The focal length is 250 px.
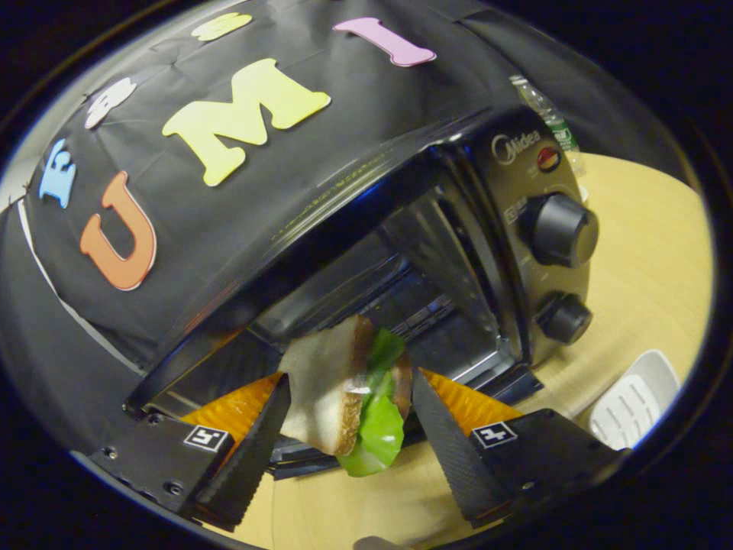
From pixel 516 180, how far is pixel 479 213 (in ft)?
0.08

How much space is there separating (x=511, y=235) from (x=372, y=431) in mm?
134

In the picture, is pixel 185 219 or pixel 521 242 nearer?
pixel 521 242

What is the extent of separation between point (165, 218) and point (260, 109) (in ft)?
1.19

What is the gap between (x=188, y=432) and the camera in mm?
53

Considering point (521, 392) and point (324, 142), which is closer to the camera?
point (521, 392)

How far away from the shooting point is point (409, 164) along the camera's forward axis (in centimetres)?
7.0

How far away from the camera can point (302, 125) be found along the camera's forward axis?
41.9 centimetres

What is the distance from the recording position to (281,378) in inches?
5.16

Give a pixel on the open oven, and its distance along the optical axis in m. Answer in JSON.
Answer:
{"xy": [465, 230], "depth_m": 0.099}

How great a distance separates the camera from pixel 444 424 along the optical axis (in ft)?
0.28

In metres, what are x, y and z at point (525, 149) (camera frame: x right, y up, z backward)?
(0.064, 0.055, -0.068)

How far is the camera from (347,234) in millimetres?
77

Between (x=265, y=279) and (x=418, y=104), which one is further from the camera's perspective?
(x=418, y=104)

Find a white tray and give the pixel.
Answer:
[632, 401]

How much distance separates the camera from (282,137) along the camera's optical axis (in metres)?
0.42

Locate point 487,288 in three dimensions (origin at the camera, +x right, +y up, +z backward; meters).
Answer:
(0.066, -0.008, -0.121)

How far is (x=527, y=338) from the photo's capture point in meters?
0.13

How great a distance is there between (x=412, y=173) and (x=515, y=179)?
43mm
